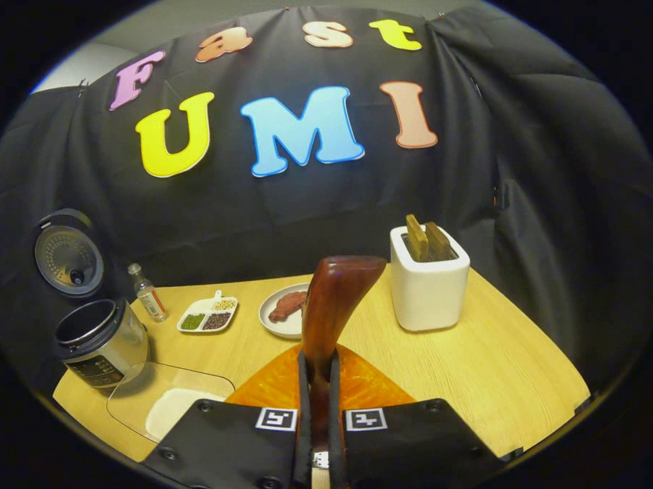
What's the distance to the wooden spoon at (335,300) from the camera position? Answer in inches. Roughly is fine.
4 inches.
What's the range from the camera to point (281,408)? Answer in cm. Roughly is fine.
7 centimeters.
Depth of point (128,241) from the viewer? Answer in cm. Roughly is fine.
68 centimeters.
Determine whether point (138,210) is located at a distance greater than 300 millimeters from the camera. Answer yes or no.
Yes.
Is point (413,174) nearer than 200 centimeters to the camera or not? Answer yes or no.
Yes.
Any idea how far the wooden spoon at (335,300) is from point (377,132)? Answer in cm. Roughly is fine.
77 centimeters.
